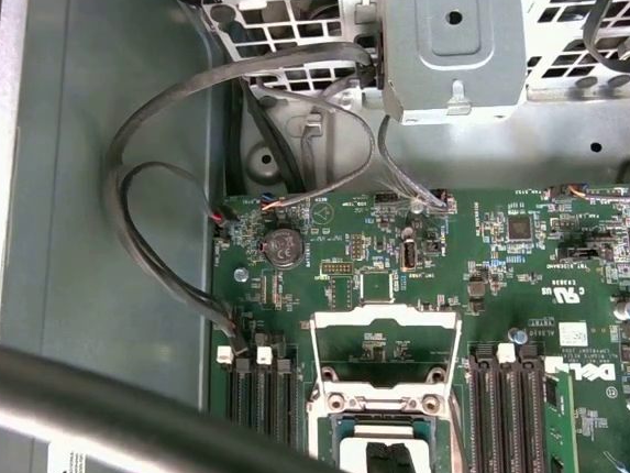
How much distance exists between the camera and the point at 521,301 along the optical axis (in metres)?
0.215

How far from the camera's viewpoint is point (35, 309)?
0.114 m

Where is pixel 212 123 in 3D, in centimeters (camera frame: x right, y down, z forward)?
(-5.7, -6.3, 24.5)

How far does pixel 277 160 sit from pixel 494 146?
0.122 m

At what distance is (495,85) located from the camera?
0.492 ft

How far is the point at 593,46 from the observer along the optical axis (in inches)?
7.08

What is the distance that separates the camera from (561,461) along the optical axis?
0.185m

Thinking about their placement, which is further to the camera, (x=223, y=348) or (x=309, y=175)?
(x=309, y=175)

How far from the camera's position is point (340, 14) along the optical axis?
183mm

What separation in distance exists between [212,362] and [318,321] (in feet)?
0.256

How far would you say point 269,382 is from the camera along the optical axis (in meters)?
0.221

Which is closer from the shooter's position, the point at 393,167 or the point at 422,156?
the point at 393,167

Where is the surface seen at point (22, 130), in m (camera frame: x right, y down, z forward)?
(-0.075, -0.027, 0.111)

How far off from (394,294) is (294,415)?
0.262 ft

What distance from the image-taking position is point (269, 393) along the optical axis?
221 millimetres

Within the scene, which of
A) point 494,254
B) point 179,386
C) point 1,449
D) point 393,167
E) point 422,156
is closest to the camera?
point 1,449

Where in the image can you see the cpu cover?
(384,318)

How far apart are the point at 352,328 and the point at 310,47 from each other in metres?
0.135
